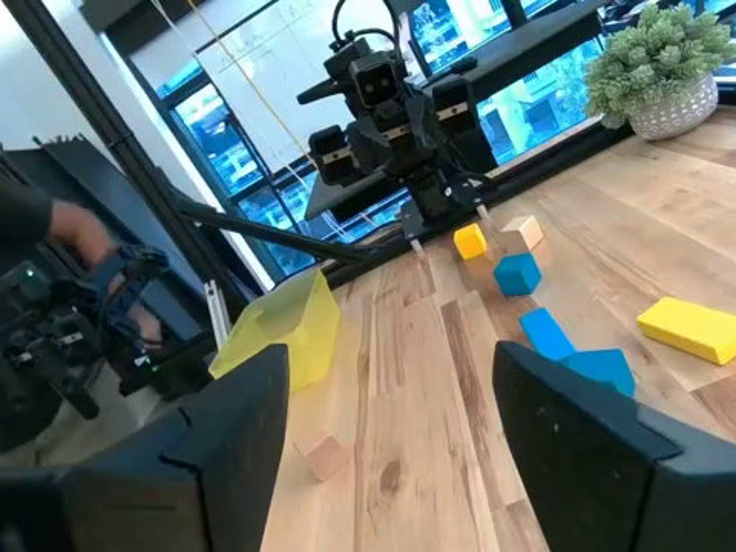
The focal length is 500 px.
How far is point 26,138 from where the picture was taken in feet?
8.675

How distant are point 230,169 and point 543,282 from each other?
3.392m

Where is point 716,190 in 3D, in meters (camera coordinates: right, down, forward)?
(0.320, -0.078, 0.466)

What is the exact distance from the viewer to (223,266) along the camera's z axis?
0.792 meters

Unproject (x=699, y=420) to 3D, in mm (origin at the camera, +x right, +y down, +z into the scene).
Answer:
(182, 80, 277)

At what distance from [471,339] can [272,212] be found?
10.938 feet

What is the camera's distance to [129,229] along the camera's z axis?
302.4 cm

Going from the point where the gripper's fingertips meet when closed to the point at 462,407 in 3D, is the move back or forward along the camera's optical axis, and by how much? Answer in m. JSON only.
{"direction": "forward", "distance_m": 0.279}

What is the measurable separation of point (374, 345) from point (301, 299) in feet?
0.518

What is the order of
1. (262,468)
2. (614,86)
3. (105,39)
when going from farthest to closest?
(105,39) → (614,86) → (262,468)

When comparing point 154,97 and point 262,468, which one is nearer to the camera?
point 262,468

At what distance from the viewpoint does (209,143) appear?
3524mm

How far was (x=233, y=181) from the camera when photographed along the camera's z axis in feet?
11.823

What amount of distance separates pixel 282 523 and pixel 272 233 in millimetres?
471

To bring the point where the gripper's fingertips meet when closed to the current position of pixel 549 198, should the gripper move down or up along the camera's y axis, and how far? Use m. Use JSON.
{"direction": "up", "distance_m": 0.120}

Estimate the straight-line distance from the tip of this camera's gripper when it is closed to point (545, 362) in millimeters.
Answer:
30

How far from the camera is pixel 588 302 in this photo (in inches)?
16.61

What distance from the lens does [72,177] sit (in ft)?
9.280

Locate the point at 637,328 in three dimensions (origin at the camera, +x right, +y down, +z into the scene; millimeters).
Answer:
(194, 38, 365)

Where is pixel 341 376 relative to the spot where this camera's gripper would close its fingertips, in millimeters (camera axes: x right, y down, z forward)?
(-36, 88, 421)

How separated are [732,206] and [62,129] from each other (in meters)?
3.424

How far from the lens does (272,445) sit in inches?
3.52

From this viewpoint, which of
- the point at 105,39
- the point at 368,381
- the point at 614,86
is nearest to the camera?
the point at 368,381

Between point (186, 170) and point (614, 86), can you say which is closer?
point (614, 86)

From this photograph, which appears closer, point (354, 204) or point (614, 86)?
point (614, 86)

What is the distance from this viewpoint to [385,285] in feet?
2.258

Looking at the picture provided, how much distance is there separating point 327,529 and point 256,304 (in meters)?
0.395
